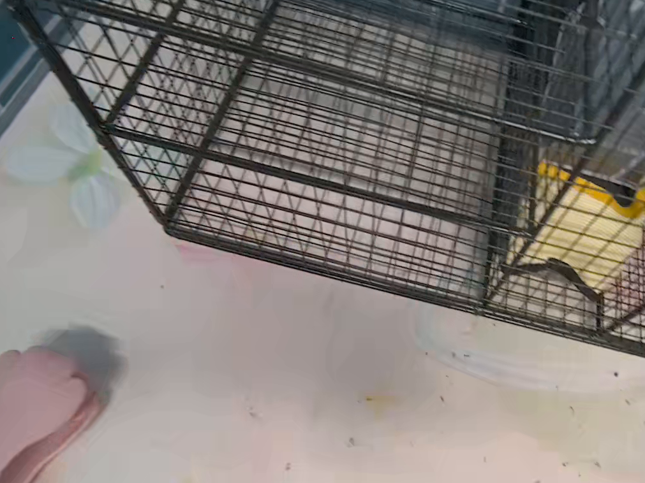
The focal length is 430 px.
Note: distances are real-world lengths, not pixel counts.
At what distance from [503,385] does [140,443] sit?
0.714 feet

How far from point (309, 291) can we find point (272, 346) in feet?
0.137

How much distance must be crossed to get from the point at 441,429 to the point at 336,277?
11.8 cm

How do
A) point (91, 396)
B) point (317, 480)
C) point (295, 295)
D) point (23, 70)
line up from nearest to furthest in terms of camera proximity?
point (317, 480), point (91, 396), point (295, 295), point (23, 70)

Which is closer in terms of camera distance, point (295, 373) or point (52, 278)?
point (295, 373)

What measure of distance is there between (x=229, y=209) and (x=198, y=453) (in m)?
0.154

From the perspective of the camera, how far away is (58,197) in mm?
343

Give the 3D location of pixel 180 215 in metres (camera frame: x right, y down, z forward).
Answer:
(-0.092, -0.013, 0.329)

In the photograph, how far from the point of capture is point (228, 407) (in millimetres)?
261

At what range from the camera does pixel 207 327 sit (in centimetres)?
28.8

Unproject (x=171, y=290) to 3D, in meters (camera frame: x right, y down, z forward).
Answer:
(-0.092, 0.032, 0.303)

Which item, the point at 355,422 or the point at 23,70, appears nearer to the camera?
the point at 355,422

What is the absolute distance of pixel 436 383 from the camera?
258mm

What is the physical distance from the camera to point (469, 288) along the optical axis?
28.8cm

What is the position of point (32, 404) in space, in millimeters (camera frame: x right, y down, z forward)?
(-141, 79, 243)

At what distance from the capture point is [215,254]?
314mm

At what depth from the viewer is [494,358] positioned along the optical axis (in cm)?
26.4

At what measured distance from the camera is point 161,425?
259 mm

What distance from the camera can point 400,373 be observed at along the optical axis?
263mm

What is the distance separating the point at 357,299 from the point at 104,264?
0.162 meters

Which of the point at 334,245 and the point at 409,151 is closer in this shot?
the point at 334,245

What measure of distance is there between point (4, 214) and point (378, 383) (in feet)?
0.863

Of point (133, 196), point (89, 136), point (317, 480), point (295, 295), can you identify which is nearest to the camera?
point (317, 480)
